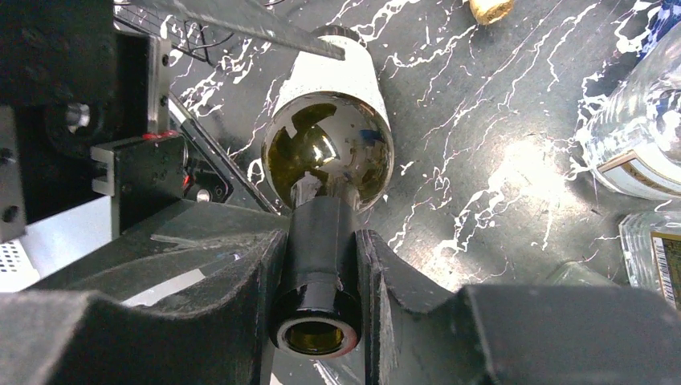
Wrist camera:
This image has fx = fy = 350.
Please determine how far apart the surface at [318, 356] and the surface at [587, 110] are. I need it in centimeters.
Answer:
28.4
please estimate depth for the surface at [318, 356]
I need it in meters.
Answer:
0.121
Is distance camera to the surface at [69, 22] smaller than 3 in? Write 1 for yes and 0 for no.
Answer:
0
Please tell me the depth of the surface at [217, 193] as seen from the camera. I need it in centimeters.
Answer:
42.2
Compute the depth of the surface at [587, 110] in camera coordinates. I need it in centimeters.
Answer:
27.4
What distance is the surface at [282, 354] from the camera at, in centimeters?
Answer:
37.8
